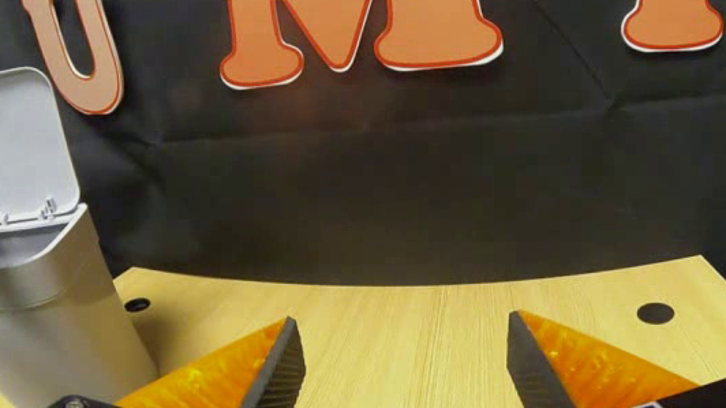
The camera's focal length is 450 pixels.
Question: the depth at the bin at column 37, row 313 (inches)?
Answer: 12.5 in.

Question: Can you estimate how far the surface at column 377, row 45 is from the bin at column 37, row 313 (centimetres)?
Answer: 49.3 cm.

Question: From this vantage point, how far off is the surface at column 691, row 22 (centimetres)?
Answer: 39.0 cm.

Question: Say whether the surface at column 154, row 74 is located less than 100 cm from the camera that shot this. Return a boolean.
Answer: True

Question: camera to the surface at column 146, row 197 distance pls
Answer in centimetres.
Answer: 68.8 cm.

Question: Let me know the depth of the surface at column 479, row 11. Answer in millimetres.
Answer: 442 mm.

